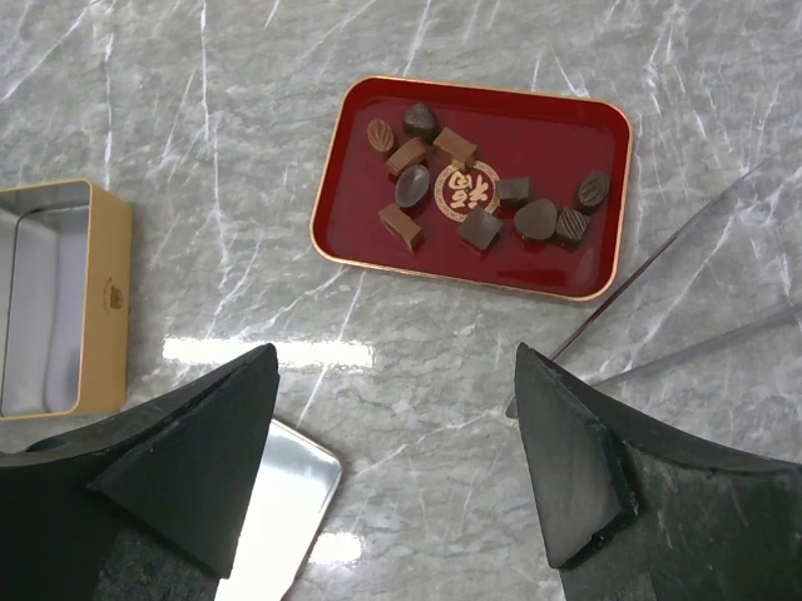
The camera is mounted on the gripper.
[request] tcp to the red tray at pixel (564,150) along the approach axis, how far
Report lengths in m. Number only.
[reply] 0.274
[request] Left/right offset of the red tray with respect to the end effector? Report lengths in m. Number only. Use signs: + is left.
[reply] -0.131
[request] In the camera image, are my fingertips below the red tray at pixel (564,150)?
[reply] yes
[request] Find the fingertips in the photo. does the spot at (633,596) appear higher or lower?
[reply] lower
